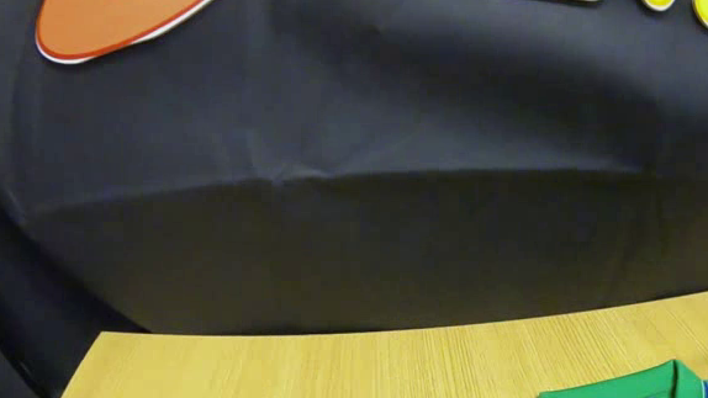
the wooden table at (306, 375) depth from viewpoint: 31 centimeters
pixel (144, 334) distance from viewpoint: 38 centimeters
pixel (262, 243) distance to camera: 33 centimeters
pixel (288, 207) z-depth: 32 centimeters
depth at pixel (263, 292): 35 centimeters
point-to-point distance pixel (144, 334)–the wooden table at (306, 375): 22 centimeters
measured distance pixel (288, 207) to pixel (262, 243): 5 centimeters
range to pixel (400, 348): 33 centimeters
